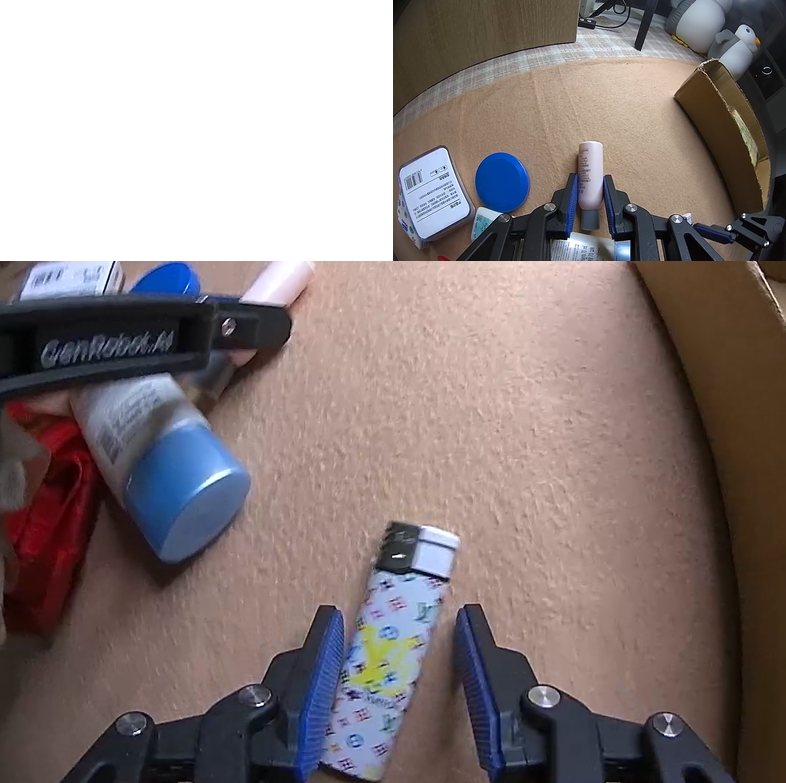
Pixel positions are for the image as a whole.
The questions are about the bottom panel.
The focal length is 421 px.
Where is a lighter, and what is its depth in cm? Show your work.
Position in the image: (390, 651)
Edges: (351, 641), (423, 661)
Apparent size = √((423 - 351)² + (661 - 641)²) = 75 px
Physical size ≈ 2.2 cm
Distance from the camera = focal length · physical size / apparent size = 421 · 2.2 / 75 = 12.3 cm
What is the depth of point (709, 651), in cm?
11.1
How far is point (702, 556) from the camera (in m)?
0.12
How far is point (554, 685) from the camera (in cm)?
11.8
